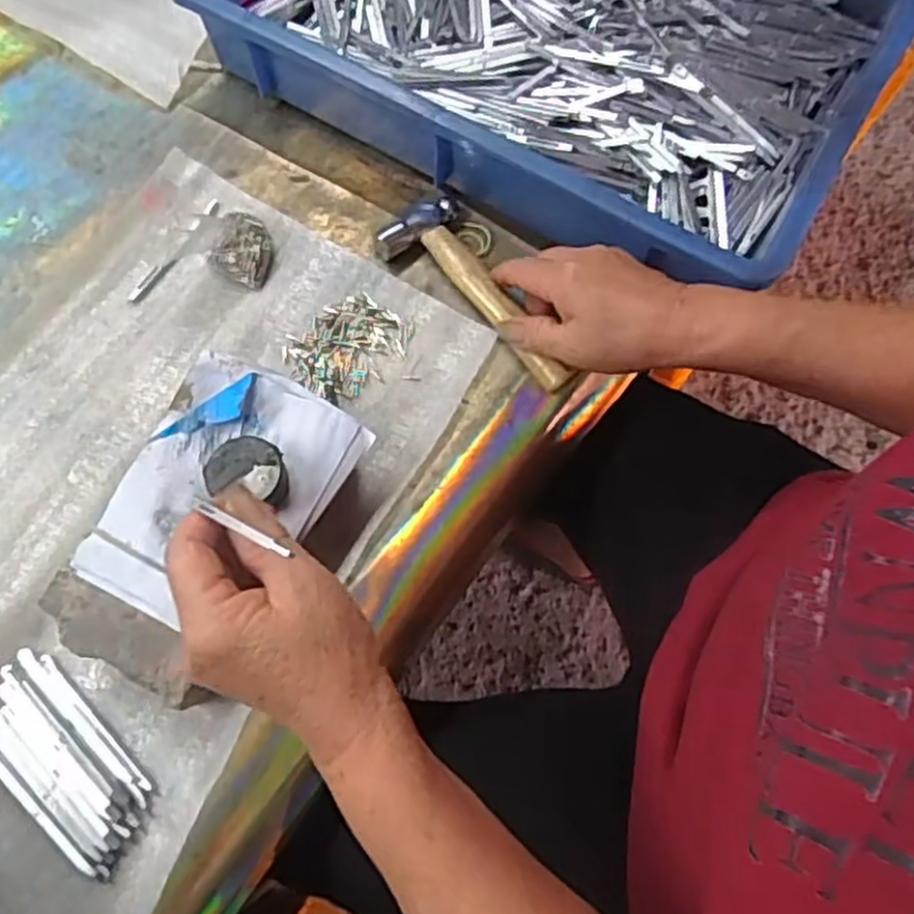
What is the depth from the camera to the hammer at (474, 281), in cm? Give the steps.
Edge pixels: (385, 227), (573, 376)
True size parallel to the image plane ≈ 15.1 cm
Apparent size = √((573 − 385)² + (376 − 227)²) = 240 px
Focal length ≈ 760 px
Distance from the camera = focal length × true size / apparent size = 760 × 15.1 / 240 = 47.8 cm
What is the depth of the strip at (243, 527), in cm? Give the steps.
Edge pixels: (194, 503), (294, 555)
True size parallel to the image plane ≈ 4.4 cm
Apparent size = √((294 − 194)² + (555 − 503)²) = 113 px
Distance from the camera = focal length × true size / apparent size = 760 × 4.4 / 113 = 29.6 cm
